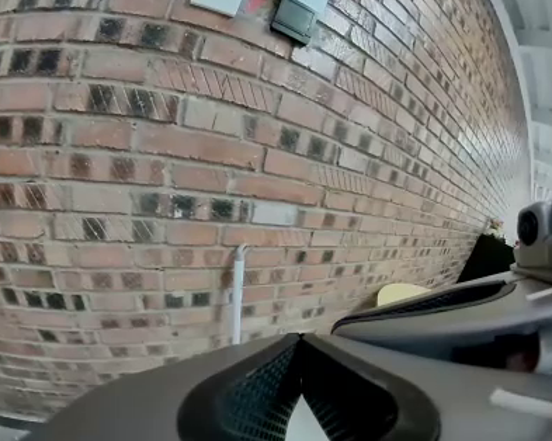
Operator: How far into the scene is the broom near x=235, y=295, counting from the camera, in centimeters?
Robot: about 50.0 cm
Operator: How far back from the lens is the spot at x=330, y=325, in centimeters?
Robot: about 81.1 cm
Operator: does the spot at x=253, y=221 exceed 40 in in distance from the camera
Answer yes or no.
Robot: no
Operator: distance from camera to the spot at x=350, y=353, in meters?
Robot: about 0.074 m
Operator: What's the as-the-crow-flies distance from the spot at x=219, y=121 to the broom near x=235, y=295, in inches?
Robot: about 15.3 in
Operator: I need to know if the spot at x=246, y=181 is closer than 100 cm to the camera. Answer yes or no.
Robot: yes
